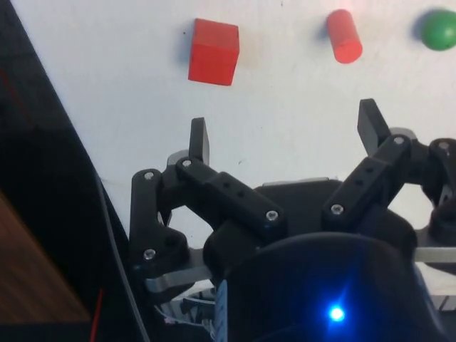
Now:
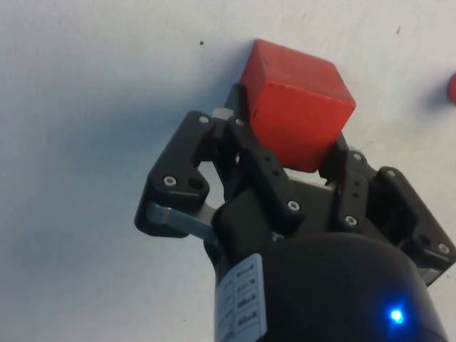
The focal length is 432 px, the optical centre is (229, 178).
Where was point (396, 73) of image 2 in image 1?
[292, 26]
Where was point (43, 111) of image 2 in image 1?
[123, 80]
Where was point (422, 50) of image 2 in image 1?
[301, 11]
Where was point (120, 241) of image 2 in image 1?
[177, 143]
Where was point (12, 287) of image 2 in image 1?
[131, 175]
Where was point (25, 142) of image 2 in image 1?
[119, 96]
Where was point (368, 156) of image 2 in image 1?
[297, 74]
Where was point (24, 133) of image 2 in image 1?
[117, 92]
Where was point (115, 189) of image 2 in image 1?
[166, 114]
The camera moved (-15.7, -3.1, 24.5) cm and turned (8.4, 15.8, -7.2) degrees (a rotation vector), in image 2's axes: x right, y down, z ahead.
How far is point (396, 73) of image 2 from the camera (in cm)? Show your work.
In image 1: (292, 26)
Lens distortion: small
Corrected for the turn = (292, 26) rotated by (-8.4, -15.8, 7.2) degrees = (186, 96)
Shift in x = 186 − 396 = -210 px
Pixels from centre = 186 − 229 = -43 px
Depth = (focal length × move right − pixels from centre × move ahead) ÷ shift = (432 × (-15.7) − (-43) × 24.5) ÷ (-210) = (-6782.4 − (-1053.5)) ÷ (-210) = -5728.9 ÷ (-210) = 27.3 cm
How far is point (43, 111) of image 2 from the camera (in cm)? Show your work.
In image 1: (123, 80)
Lens distortion: small
Corrected for the turn = (123, 80) rotated by (-8.4, -15.8, 7.2) degrees = (0, 117)
Shift in x = 0 − 43 = -43 px
Pixels from centre = 0 − 229 = -229 px
Depth = (focal length × move right − pixels from centre × move ahead) ÷ shift = (432 × (-15.7) − (-229) × 24.5) ÷ (-43) = (-6782.4 − (-5610.5)) ÷ (-43) = -1171.9 ÷ (-43) = 27.3 cm
